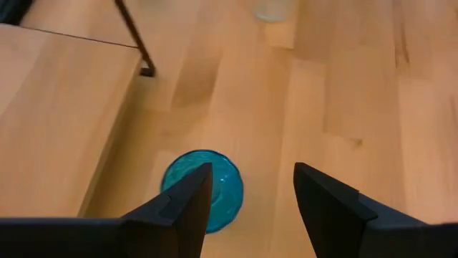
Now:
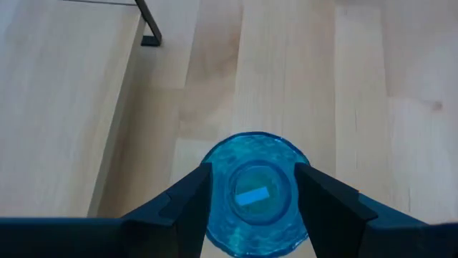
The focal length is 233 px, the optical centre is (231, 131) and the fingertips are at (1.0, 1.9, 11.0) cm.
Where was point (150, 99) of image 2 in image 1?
[141, 118]
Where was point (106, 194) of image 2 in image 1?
[94, 196]
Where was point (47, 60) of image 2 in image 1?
[65, 84]
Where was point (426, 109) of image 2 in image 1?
[350, 146]
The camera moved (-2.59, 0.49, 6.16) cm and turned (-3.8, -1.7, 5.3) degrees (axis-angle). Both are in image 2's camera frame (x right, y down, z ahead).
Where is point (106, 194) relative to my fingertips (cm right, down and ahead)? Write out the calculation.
In image 1: (94, 196)
Lens distortion: small
Corrected for the turn = (94, 196) rotated by (3.8, 1.7, -5.3) degrees = (111, 190)
Parallax in x = 111 - 106 = 5 px, too small to triangulate
Estimated depth: about 19.6 cm
Right of the camera = (x - centre x) * depth / focal length = (106 - 231) * 19.6 / 233 = -10.5 cm
Down from the camera = (y - centre y) * depth / focal length = (194 - 131) * 19.6 / 233 = 5.3 cm
From the fingertips = (right, down, depth) - fingertips = (-10.5, 5.3, 19.6) - (1.0, 1.9, 11.0) = (-11.5, 3.4, 8.6) cm
Would the fingertips close on that exact spot? no
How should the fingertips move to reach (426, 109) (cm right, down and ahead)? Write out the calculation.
In image 1: (350, 146)
Lens distortion: small
Corrected for the turn = (350, 146) rotated by (3.8, 1.7, -5.3) degrees = (359, 119)
Parallax in x = 359 - 426 = -67 px
Pixels from centre = 359 - 231 = 128 px
Depth = (focal length * move right - pixels from centre * move ahead) / parallax = (233 * (-2.59) - 128 * 6.16) / (-67) = (-603.47 - 788.48) / (-67) = -1391.95 / (-67) = 20.8 cm
Right of the camera: about 17.8 cm
Down from the camera: about -2.0 cm
From the fingertips = (right, down, depth) - fingertips = (17.8, -2.0, 20.8) - (1.0, 1.9, 11.0) = (16.8, -3.9, 9.8) cm
Would the fingertips close on that exact spot? no
